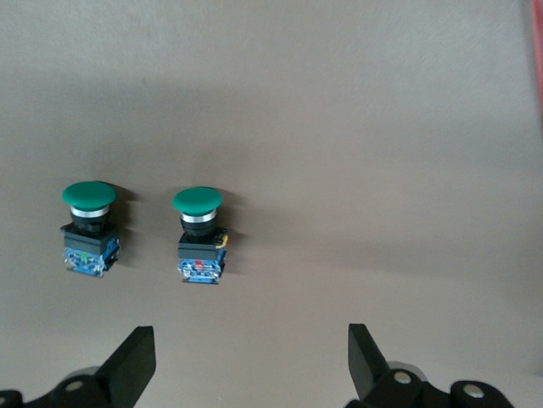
Depth-wise, the spot at (517, 371) or the spot at (138, 70): which comes first?
[A] the spot at (517, 371)
[B] the spot at (138, 70)
=> B
Guess how far the spot at (92, 178) is from the lens.
[A] 55.5 cm
[B] 213.7 cm
[C] 108.9 cm
[D] 28.2 cm
=> D
What's the distance from my viewpoint to the spot at (496, 104)?
[A] 5.7 cm
[B] 14.6 cm
[C] 23.5 cm
[D] 9.1 cm
=> C
Any idea how far the spot at (517, 371) is from the spot at (295, 164)?
[A] 4.3 cm
[B] 8.2 cm
[C] 15.9 cm
[D] 30.6 cm
=> D
What's the camera depth reading for the spot at (295, 164)?
[A] 15.0 cm
[B] 46.2 cm
[C] 26.3 cm
[D] 81.0 cm
=> C
Would the spot at (468, 269) be farther from the viewpoint than the spot at (521, 70)?
[A] No
[B] Yes
=> B
So how far is the spot at (521, 70) from the spot at (496, 104) in centimetres?
=> 2.4 cm
